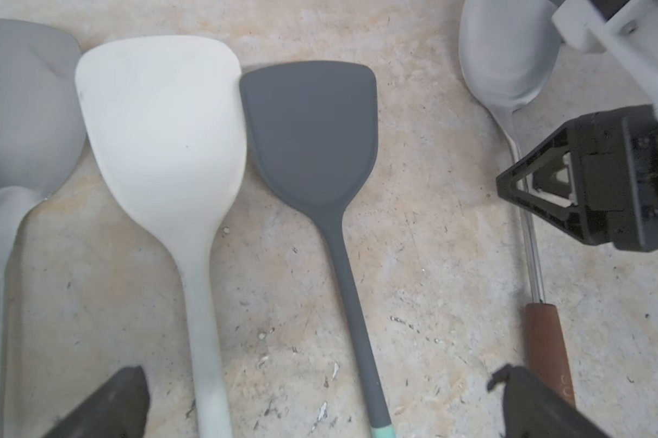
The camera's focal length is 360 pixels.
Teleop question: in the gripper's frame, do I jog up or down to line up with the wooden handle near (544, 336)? down
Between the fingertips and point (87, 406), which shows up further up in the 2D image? The fingertips.
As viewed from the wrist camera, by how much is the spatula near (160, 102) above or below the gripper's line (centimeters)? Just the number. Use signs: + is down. -2.7
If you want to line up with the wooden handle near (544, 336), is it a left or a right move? right
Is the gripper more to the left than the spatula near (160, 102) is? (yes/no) No.
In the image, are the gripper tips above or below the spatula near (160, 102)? Below.
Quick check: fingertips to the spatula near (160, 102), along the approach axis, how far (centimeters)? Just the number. 13.8
